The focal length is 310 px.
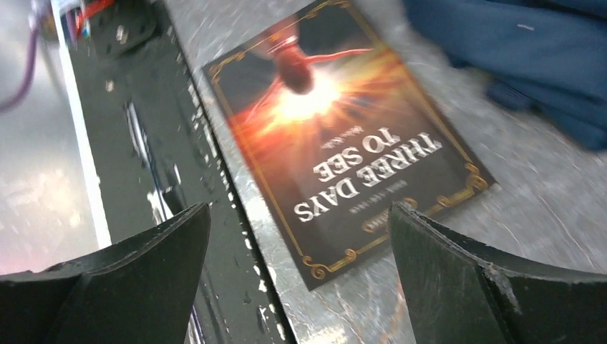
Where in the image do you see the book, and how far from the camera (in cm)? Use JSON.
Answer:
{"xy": [343, 136], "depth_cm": 23.5}

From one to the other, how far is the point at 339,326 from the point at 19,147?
0.358 m

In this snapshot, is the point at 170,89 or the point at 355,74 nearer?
the point at 355,74

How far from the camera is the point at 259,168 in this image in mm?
236

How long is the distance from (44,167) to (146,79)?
5.25 inches

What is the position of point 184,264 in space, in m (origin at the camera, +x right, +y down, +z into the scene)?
(-0.044, 0.034, 0.115)

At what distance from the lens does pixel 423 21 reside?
0.234 metres

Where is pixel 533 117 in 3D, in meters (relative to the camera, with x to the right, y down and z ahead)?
(0.162, -0.039, 0.215)

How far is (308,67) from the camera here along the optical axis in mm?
257

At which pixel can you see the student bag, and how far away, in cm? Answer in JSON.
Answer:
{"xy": [530, 57], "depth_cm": 18.2}

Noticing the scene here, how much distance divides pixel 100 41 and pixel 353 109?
281mm

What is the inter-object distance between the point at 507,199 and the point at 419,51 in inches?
5.07

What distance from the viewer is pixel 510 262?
0.076 meters

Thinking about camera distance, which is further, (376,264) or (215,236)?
(215,236)

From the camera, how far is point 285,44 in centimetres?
26.7

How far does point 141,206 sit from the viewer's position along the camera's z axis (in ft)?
0.869

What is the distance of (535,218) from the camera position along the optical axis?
0.655ft

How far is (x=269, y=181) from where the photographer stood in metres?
0.232

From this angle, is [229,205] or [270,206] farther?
[229,205]
